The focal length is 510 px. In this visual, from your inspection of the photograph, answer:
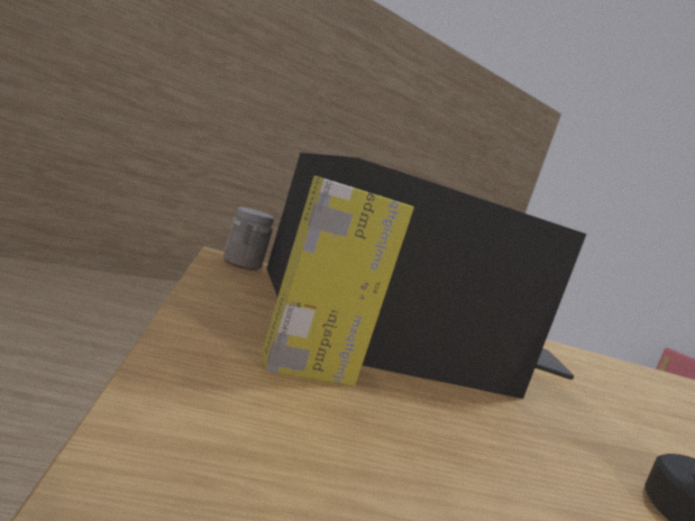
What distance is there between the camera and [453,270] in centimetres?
57.9

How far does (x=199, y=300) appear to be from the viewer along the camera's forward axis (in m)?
0.63

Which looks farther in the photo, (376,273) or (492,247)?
(492,247)

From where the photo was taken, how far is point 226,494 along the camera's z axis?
0.957 feet

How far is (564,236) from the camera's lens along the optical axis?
604mm

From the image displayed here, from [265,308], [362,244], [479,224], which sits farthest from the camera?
[265,308]

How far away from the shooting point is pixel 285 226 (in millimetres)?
850

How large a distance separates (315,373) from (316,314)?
2.42 inches

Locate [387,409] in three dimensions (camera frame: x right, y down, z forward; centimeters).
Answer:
(3.7, 14.1, 47.9)

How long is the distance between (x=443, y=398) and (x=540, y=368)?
336 mm

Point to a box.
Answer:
[334, 283]

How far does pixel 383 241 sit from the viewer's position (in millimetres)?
482

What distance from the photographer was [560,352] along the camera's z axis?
39.78 inches

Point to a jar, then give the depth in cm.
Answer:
(248, 239), 85.5 cm

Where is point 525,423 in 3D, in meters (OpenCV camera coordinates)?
(0.197, 0.180, 0.560)

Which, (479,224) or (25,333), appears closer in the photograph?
(479,224)

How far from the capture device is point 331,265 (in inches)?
18.61

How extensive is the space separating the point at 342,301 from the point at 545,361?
516 millimetres

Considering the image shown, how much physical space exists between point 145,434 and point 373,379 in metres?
0.27
